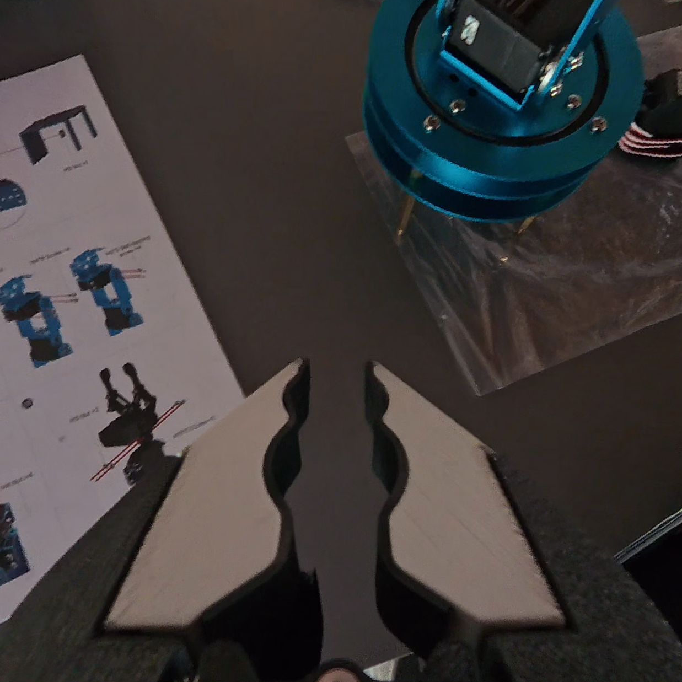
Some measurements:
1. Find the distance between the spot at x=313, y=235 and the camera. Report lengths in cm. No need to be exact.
27 centimetres, roughly.
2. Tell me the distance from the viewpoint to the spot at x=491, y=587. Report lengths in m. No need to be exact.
That's 0.06 metres.
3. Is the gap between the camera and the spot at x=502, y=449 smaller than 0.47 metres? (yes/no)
yes
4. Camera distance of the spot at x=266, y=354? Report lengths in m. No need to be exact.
About 0.24 metres.
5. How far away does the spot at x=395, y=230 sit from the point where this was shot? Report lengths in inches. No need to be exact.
11 inches.
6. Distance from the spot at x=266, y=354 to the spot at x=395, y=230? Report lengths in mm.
Straight line: 105 millimetres.
